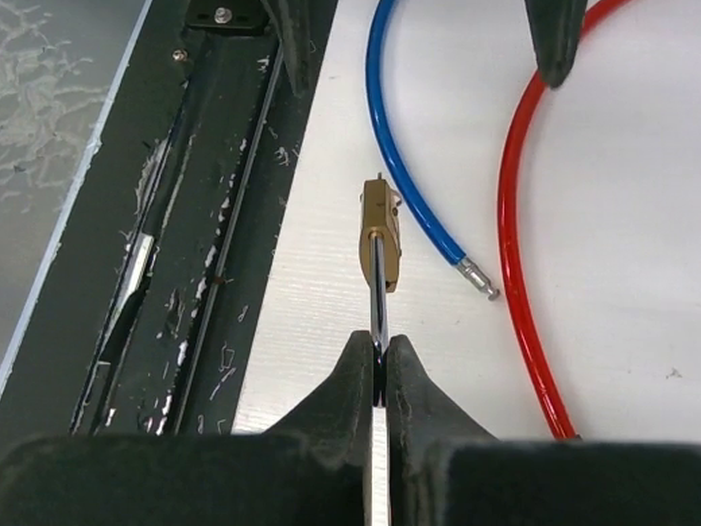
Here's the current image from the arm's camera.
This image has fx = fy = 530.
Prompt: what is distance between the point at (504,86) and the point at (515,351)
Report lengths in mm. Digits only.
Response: 201

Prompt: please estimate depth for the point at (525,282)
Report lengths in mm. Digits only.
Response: 339

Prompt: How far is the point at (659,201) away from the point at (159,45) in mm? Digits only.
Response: 411

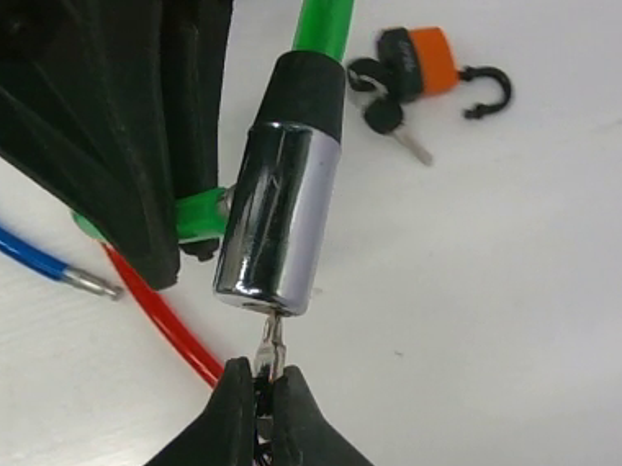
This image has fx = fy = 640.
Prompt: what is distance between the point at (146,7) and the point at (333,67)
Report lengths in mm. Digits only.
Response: 44

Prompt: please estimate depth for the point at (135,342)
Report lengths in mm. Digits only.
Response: 358

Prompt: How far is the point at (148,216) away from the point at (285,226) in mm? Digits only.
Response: 49

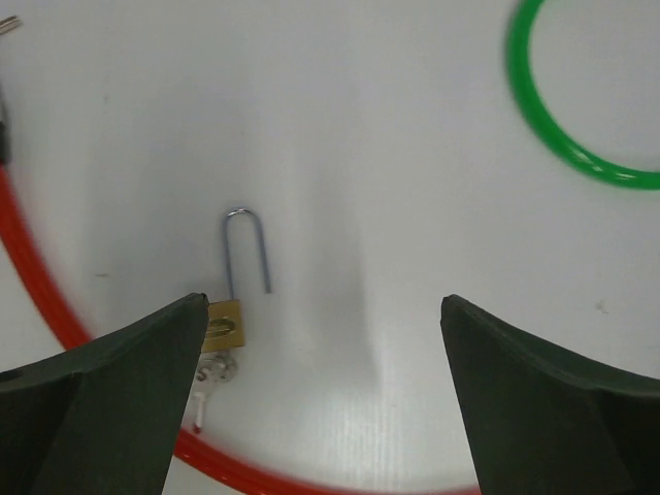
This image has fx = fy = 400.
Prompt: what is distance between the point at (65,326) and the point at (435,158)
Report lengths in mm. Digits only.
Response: 236

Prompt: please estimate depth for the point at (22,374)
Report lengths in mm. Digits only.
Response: 77

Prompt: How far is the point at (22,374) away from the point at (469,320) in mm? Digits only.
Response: 110

